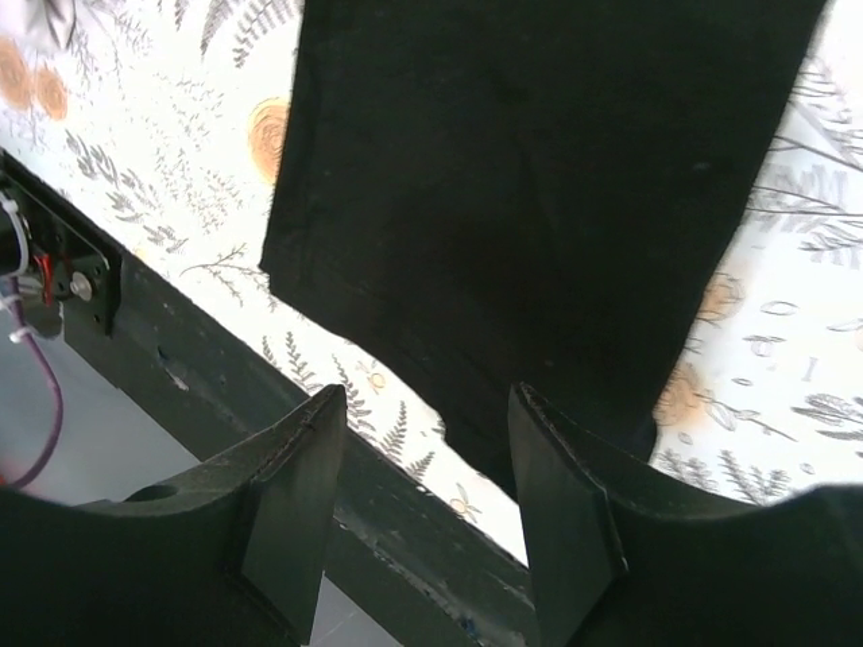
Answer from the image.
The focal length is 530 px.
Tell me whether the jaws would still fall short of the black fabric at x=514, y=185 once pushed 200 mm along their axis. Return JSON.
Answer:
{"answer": false}
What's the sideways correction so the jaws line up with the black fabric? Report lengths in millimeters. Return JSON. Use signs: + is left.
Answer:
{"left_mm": -29}
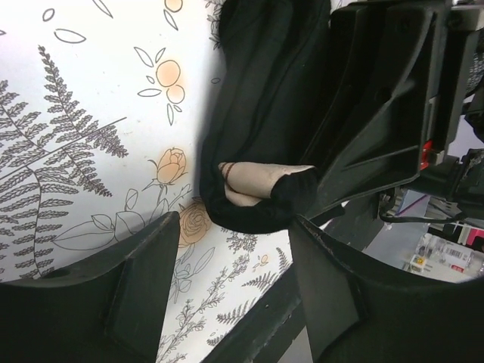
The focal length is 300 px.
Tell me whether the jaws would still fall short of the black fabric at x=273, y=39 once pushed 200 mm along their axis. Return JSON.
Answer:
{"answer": false}
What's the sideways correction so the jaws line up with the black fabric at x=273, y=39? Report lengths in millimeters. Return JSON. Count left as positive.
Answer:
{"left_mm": -20}
